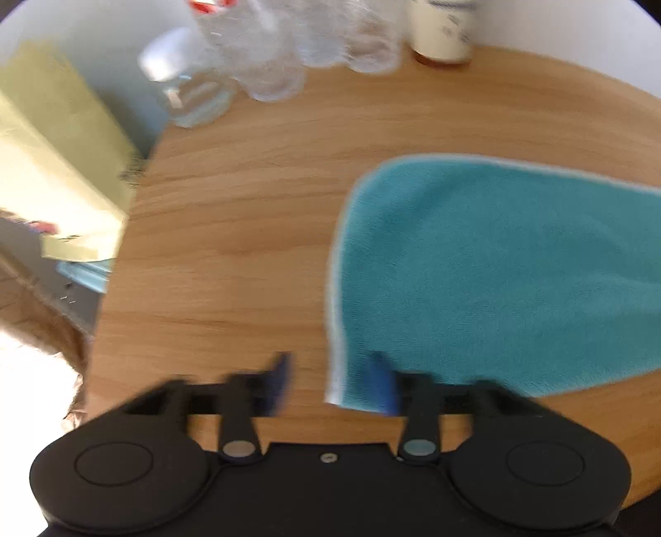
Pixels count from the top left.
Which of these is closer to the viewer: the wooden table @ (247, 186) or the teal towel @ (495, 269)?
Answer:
teal towel
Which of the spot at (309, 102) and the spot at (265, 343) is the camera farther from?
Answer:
spot at (309, 102)
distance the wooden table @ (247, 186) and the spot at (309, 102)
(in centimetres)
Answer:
10.6
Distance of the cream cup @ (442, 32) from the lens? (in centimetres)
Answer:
19.7
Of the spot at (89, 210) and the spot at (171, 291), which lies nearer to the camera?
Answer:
spot at (171, 291)
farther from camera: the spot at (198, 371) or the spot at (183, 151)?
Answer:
spot at (183, 151)
